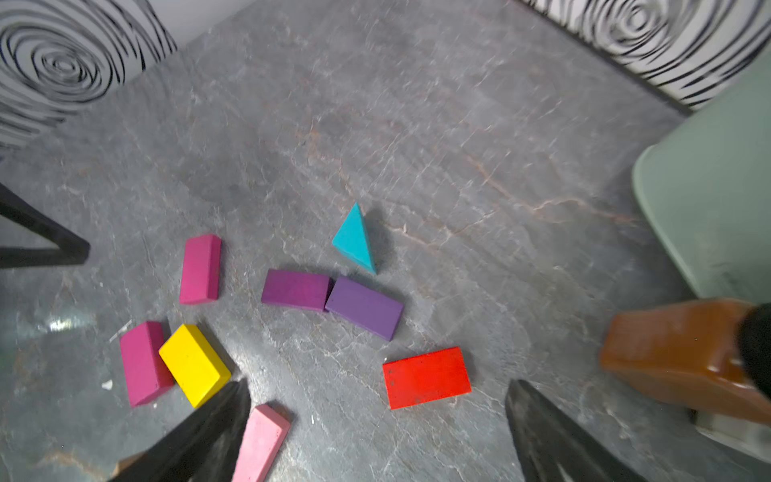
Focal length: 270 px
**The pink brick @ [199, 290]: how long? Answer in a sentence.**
At its longest, the pink brick @ [199, 290] measures roughly 0.062 metres.

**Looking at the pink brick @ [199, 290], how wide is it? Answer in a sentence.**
The real-world width of the pink brick @ [199, 290] is close to 0.033 metres.

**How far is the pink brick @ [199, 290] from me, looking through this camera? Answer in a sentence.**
The pink brick @ [199, 290] has a depth from the camera of 0.248 metres.

